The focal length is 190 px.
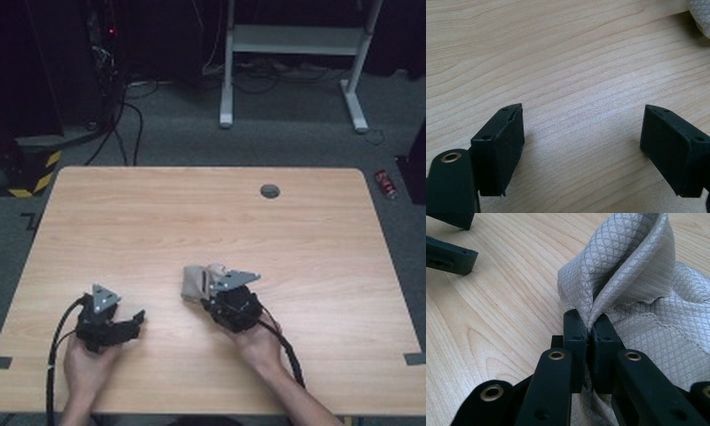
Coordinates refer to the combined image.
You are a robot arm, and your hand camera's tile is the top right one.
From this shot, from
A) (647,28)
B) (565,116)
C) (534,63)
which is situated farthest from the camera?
(647,28)

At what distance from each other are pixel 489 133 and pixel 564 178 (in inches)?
1.87

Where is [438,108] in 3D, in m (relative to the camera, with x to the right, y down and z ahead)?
(-0.079, 0.001, 0.114)

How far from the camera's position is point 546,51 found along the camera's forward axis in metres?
0.140

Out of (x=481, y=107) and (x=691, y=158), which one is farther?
(x=481, y=107)

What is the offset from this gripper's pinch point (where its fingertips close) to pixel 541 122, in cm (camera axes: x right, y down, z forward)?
(-2.3, 0.2, -0.2)

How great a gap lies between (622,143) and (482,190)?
72 mm

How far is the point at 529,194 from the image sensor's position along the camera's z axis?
9.2cm

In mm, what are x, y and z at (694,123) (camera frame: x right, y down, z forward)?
(73, 10, 112)

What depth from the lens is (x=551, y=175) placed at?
97 mm

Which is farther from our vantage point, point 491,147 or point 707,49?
point 707,49

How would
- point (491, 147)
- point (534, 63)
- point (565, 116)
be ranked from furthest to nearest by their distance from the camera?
point (534, 63) > point (565, 116) > point (491, 147)

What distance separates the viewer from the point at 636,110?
11.6 cm

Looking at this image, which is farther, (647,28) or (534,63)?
(647,28)

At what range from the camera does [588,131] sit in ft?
0.357

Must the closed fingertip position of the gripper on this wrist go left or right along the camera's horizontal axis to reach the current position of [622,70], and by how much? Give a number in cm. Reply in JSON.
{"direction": "right", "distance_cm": 3.0}

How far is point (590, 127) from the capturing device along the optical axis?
0.110 meters

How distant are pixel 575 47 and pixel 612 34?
0.107ft

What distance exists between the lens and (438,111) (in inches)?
4.47

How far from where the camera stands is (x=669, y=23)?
0.158 m

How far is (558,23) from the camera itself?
156mm

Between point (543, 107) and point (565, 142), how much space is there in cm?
2.6

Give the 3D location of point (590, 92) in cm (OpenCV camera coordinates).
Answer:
(1.4, -0.9, 12.3)

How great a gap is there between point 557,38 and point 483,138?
10.7cm

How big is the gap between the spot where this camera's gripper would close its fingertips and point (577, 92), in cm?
1.8

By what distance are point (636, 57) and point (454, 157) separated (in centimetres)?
12.6

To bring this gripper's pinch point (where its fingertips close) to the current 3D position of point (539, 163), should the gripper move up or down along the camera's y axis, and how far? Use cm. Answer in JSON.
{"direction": "down", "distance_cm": 2.2}
